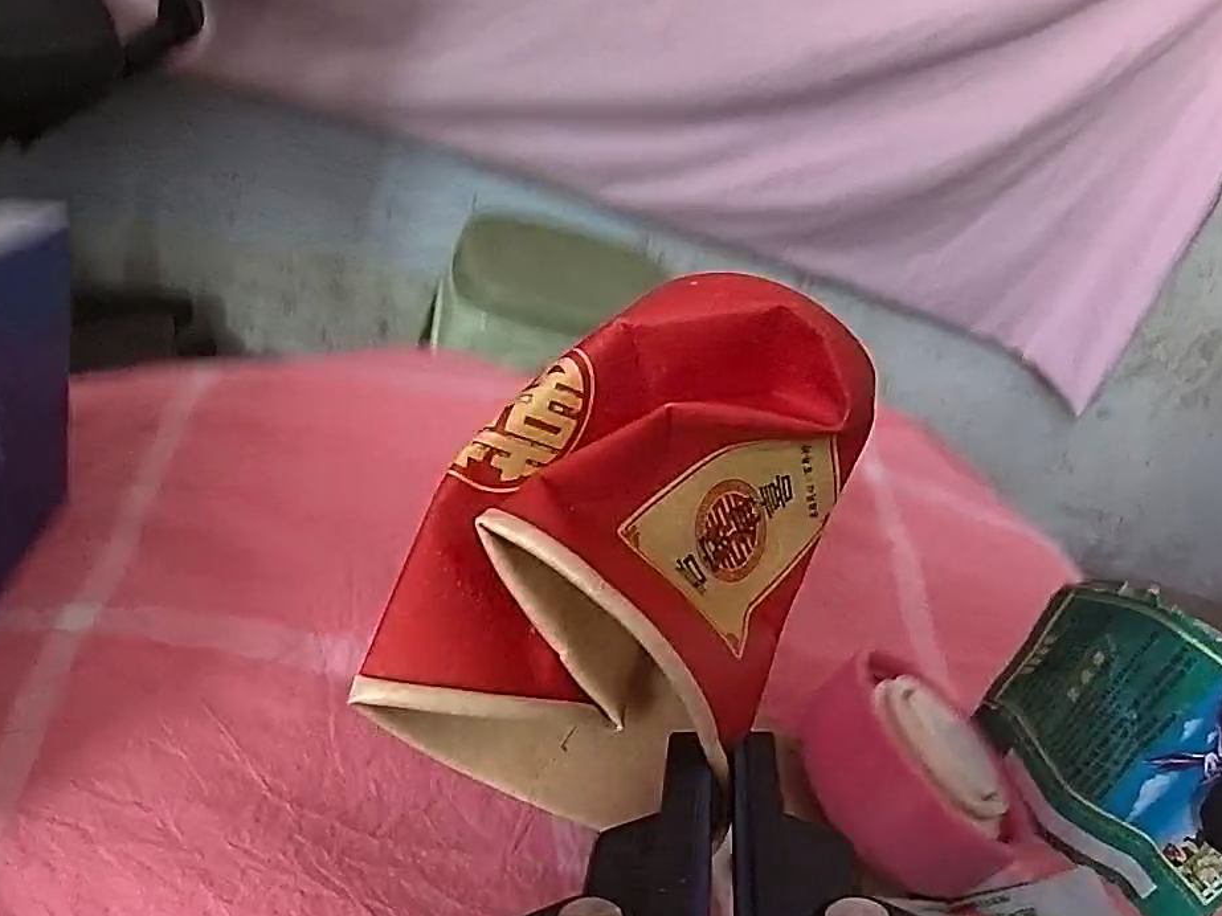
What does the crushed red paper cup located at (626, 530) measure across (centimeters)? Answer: About 5.7 centimeters.
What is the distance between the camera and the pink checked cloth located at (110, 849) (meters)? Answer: It's 0.095 meters away.
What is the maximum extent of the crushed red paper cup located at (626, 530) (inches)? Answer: 3.6 inches.
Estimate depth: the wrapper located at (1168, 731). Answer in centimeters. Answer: I'd say 15.6 centimeters.
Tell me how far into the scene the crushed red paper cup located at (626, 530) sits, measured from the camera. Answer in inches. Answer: It's about 4.4 inches away.
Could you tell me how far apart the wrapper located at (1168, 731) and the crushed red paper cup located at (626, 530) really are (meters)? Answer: Close to 0.128 meters.
